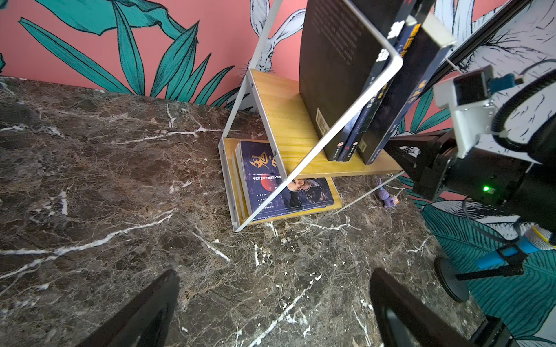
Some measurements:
**How far left or right of the fingertips is the blue book at (307, 194) (cm)? Digits only. Use signs: + is right.**
7.6

**Tell me how much farther the gripper must advance to line up with the blue book at (307, 194). (Unit: cm) Digits only.**
29.3

